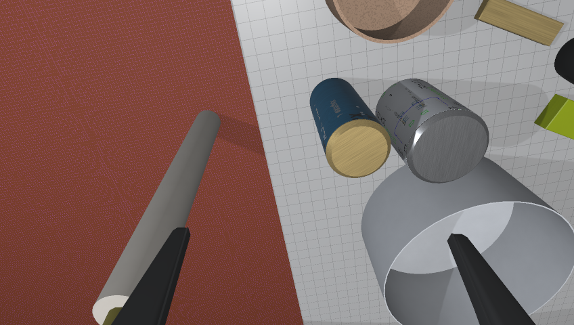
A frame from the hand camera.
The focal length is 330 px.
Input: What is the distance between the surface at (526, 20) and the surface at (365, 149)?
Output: Approximately 239 millimetres.
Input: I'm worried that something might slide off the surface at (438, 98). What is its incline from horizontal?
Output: Approximately 90°.
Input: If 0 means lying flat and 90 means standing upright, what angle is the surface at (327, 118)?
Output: Approximately 90°.
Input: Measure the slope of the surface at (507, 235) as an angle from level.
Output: Approximately 90°.
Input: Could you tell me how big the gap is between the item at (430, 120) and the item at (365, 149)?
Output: Approximately 25 millimetres.
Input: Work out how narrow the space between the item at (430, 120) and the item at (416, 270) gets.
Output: Approximately 35 millimetres.
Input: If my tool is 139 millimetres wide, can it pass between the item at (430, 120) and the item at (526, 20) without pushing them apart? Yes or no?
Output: No.
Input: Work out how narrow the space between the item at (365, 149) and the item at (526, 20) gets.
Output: Approximately 140 millimetres.
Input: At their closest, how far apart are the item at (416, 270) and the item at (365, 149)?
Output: Approximately 105 millimetres.
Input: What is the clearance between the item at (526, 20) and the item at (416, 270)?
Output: Approximately 138 millimetres.
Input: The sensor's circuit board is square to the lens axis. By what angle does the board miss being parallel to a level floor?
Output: Approximately 29°.
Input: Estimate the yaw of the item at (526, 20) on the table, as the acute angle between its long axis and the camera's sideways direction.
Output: Approximately 18°.
